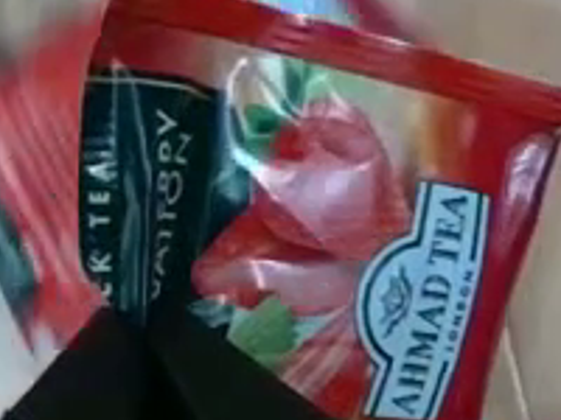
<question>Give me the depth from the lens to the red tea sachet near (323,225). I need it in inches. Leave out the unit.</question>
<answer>4.8</answer>
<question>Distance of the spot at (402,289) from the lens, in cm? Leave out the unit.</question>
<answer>12.6</answer>
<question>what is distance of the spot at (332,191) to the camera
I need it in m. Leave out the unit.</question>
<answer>0.122</answer>
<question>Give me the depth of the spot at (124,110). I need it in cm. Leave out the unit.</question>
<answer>11.0</answer>
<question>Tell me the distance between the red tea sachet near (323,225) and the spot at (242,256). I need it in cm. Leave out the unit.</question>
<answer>1.2</answer>
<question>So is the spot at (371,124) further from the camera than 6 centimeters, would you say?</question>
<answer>Yes</answer>
